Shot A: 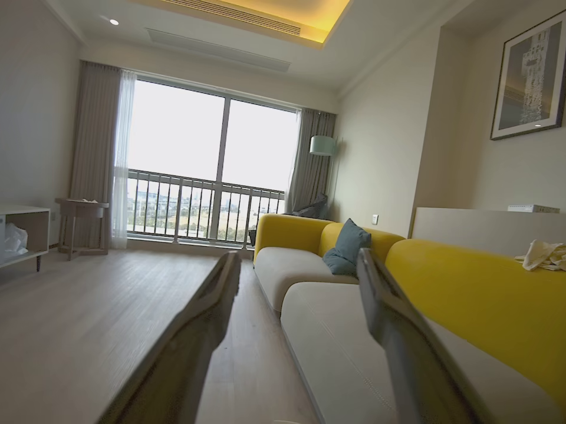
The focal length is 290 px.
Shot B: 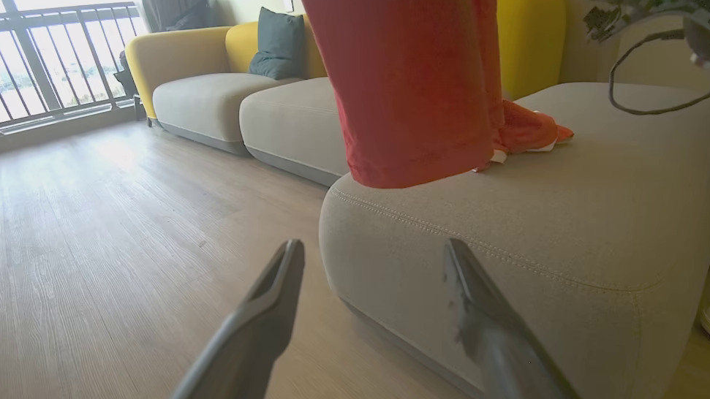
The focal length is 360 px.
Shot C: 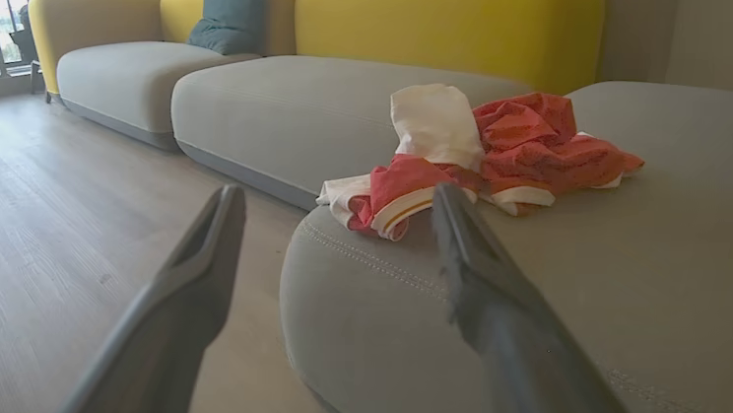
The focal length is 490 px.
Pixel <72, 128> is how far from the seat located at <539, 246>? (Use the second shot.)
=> Just about 3.35 m.
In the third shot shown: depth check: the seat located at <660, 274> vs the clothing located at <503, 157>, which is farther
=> The clothing lies farther out.
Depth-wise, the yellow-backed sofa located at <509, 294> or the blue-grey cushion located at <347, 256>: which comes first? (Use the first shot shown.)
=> Closer: the yellow-backed sofa
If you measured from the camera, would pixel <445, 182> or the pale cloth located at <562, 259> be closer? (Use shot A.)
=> Looks like the pale cloth located at <562, 259>.
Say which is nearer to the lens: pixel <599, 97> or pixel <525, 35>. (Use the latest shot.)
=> It's pixel <599, 97>.
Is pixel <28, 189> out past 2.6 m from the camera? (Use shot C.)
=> nope
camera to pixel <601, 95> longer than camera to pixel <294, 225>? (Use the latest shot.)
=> nope
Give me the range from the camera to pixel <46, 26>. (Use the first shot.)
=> Close to 2.25 m.
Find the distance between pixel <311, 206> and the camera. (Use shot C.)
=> I'd estimate 1.23 m.
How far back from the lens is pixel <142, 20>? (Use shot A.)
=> 2.50 m.
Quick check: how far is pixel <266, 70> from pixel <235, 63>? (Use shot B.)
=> Best guess: 0.59 m.
